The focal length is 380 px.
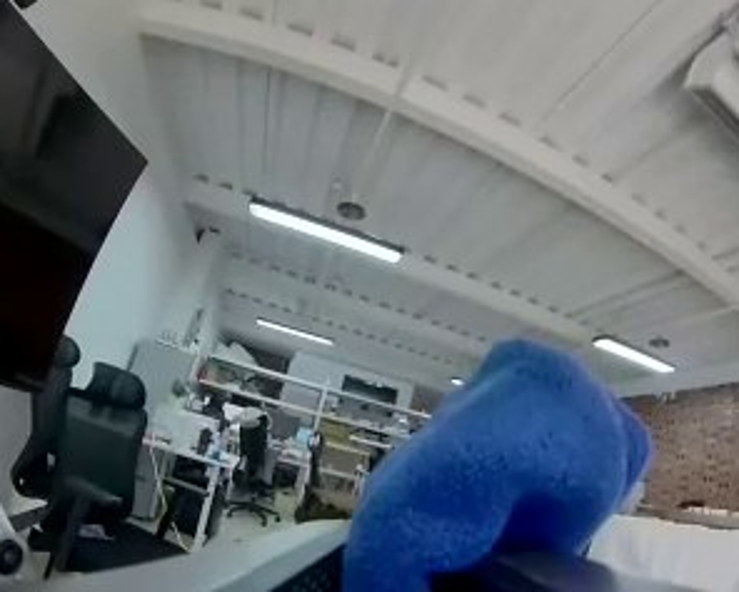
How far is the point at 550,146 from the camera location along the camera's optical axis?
2003 mm

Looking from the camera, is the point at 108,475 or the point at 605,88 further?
the point at 605,88

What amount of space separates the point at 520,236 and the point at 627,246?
2.730 feet

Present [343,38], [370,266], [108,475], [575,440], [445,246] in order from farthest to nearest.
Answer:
[370,266], [445,246], [343,38], [108,475], [575,440]

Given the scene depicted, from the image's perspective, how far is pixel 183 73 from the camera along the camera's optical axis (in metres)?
2.164

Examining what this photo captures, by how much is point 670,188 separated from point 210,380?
4594 mm

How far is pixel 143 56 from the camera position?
1.894m

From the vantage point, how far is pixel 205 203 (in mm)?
3221

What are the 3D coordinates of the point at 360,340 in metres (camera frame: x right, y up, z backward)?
(-0.111, -0.550, -4.597)

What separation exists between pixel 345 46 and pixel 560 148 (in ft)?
4.307

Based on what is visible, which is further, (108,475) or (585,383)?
(108,475)

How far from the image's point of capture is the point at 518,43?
153.7cm

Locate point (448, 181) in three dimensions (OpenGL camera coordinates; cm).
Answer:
(53.4, 80.0, -253.8)

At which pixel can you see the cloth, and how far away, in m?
(468, 490), 0.070 m

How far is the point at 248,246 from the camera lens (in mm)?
4137

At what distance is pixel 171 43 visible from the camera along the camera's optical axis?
1.953 metres

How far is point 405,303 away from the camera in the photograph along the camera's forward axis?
444.4cm

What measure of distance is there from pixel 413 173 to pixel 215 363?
3147 millimetres
